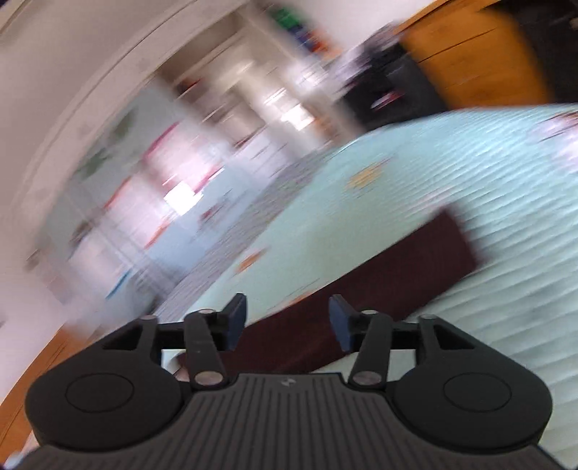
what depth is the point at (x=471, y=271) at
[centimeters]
21.9 cm

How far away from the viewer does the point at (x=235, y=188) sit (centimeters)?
245.3 cm

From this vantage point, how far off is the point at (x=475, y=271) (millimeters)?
215 mm

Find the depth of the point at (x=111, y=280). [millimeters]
2150 mm

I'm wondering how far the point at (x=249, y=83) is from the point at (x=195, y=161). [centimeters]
126.6 cm

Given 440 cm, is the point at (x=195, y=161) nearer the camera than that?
yes

